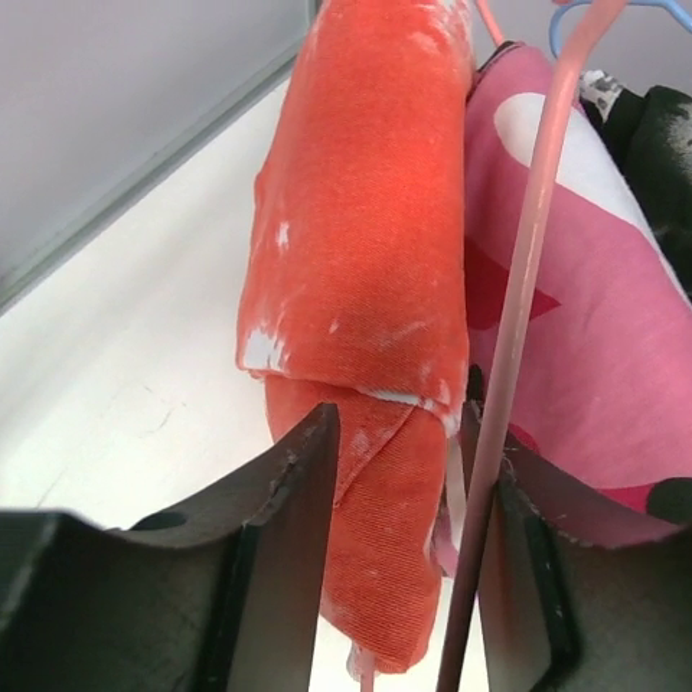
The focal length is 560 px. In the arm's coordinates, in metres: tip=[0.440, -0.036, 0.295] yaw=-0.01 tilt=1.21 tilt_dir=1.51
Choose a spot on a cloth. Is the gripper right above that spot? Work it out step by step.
Cloth: at (351, 317)
Spot straight below the gripper: (393, 413)
Error right in the picture ≈ -0.012 m
Error up in the picture ≈ 0.028 m
Picture right, in the arm's axes = (cos(yaw), sin(yaw)) = (cos(-0.01), sin(-0.01)) = (1.000, -0.010)
Picture up, in the arm's axes = (-sin(yaw), cos(yaw)) = (0.010, 1.000)
Move = error right × picture right + error up × picture up = -0.012 × (1.000, -0.010) + 0.028 × (0.010, 1.000) = (-0.012, 0.028) m
New position = tip + move = (0.440, -0.036) + (-0.012, 0.028) = (0.428, -0.008) m
Distance to move = √((-0.012)² + 0.028²) = 0.030 m
Lined up (within 0.02 m)? 0.030 ≥ 0.02, so no
